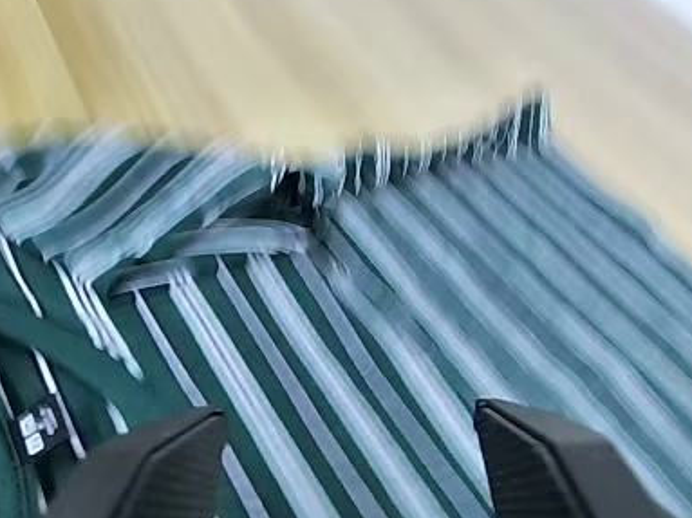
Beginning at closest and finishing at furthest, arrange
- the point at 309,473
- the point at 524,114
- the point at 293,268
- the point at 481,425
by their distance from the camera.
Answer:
the point at 481,425
the point at 309,473
the point at 293,268
the point at 524,114

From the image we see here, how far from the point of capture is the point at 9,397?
0.195 m

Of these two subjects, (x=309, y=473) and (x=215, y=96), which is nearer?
(x=309, y=473)

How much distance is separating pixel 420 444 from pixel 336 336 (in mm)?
61

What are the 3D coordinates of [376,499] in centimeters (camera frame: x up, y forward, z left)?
(-9.1, 19.6, -1.1)

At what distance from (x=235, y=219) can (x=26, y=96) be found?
0.448ft

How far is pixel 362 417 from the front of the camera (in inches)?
8.65

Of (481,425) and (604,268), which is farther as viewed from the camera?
(604,268)

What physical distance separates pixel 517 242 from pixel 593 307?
5.5 cm

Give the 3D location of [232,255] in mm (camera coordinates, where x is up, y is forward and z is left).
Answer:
(1, 262, 53)

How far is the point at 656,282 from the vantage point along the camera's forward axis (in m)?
0.311

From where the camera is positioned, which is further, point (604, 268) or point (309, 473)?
point (604, 268)

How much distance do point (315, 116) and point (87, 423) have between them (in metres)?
0.231

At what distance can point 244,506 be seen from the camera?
186mm

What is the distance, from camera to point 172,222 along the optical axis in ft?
0.853

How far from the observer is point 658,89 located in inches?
20.33

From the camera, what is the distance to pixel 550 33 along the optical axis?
21.52 inches

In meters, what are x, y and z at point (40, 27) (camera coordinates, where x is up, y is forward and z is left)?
(0.137, 0.368, 0.184)

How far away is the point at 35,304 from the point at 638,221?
33.8cm

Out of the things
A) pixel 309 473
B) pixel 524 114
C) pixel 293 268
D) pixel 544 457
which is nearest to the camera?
pixel 544 457

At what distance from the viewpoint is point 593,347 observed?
0.267 m

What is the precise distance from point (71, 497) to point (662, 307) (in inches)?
12.28

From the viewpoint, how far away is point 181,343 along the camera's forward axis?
0.227 metres
